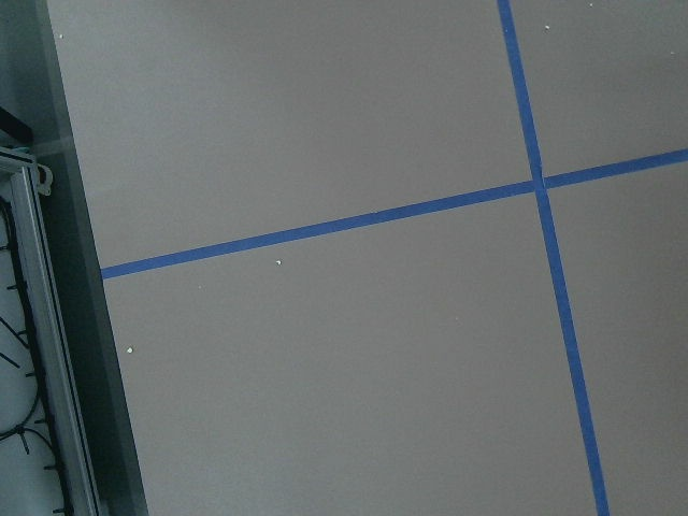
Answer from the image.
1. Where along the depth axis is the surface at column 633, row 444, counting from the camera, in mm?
402 mm, roughly.
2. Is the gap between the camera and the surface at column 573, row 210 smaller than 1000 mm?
Yep.
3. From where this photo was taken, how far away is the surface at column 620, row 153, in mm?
It's 399 mm away.
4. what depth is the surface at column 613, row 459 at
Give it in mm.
That's 403 mm.
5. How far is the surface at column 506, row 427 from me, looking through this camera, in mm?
412 mm, roughly.
